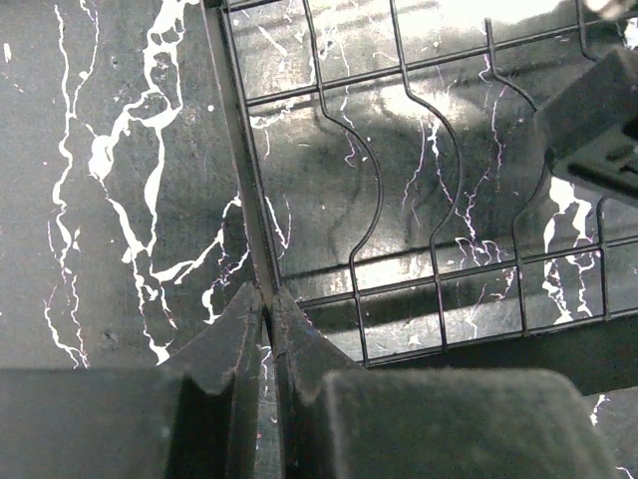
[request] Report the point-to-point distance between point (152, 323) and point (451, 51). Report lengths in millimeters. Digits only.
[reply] 193
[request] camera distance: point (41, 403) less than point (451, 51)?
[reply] Yep.
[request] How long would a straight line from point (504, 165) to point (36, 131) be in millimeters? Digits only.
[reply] 223
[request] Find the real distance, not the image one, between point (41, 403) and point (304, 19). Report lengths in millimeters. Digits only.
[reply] 199
